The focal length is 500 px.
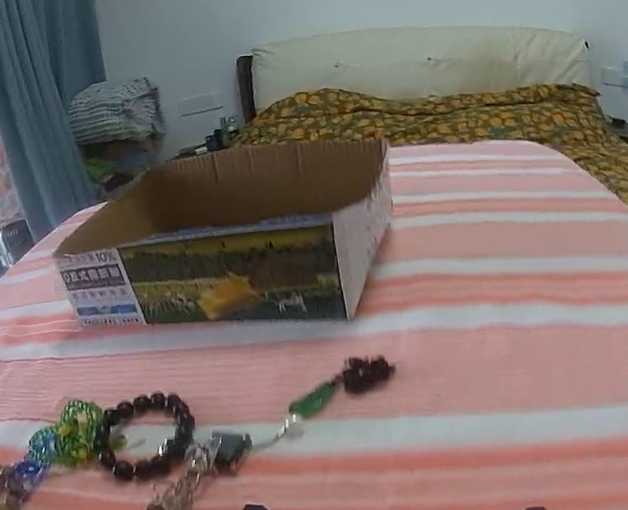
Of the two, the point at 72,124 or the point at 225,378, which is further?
the point at 72,124

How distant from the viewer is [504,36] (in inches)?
86.68

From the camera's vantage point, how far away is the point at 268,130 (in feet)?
7.491

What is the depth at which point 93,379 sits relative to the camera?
0.371m

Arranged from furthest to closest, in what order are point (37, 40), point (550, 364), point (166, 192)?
point (37, 40) → point (166, 192) → point (550, 364)

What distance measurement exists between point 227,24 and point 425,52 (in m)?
1.039

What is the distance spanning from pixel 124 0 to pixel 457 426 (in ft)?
9.714

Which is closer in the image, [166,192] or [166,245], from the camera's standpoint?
[166,245]

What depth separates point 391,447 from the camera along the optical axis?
0.830 feet

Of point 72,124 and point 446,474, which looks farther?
point 72,124

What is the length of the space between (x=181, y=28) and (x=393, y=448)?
2.764 m

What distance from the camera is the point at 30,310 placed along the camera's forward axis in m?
0.530

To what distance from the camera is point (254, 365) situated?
1.141ft

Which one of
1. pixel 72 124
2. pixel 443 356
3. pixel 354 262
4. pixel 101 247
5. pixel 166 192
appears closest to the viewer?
pixel 443 356

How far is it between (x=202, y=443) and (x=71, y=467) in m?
0.101

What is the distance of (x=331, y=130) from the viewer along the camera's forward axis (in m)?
2.182

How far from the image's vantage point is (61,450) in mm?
291

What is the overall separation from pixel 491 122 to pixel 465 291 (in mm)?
1921

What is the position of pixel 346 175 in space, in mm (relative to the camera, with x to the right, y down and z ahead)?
(33, -86, 532)

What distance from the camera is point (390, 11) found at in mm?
2343

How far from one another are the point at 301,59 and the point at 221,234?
7.335 feet

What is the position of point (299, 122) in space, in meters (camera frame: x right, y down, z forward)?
(-0.079, -0.609, 2.226)

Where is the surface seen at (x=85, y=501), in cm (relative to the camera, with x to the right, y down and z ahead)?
(-14.5, 13.7, 25.4)
